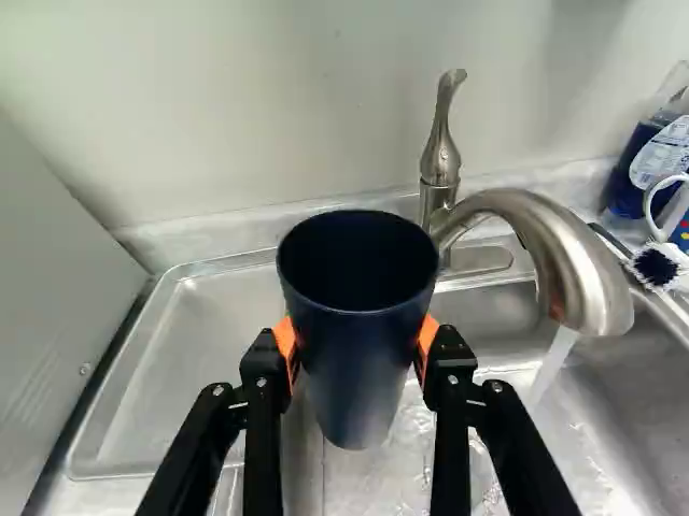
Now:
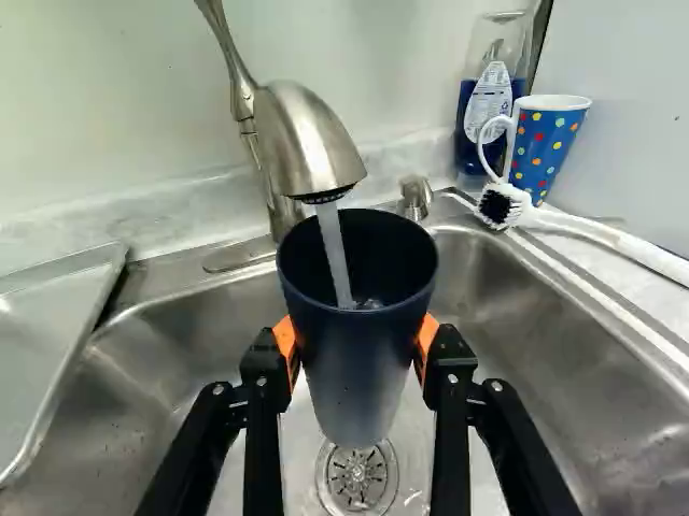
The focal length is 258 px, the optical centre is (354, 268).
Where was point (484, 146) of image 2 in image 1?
[653, 198]
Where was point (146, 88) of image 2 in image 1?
[336, 124]
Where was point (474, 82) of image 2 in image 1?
[655, 129]
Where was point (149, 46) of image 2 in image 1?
[348, 88]
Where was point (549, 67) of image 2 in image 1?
out of view
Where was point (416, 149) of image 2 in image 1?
[565, 183]
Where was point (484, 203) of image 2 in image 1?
[642, 259]
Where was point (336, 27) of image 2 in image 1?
[523, 66]
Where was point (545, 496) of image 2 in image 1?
on the gripper
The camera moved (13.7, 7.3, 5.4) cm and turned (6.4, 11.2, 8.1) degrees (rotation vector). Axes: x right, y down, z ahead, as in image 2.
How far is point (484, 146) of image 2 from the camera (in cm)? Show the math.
Match in image 1: (653, 198)
Lens distortion: too large to triangulate
Depth by eye ~ 39.7 cm
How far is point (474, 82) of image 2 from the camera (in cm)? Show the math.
Match in image 1: (655, 129)
Lens distortion: too large to triangulate
Depth by eye ~ 37.5 cm
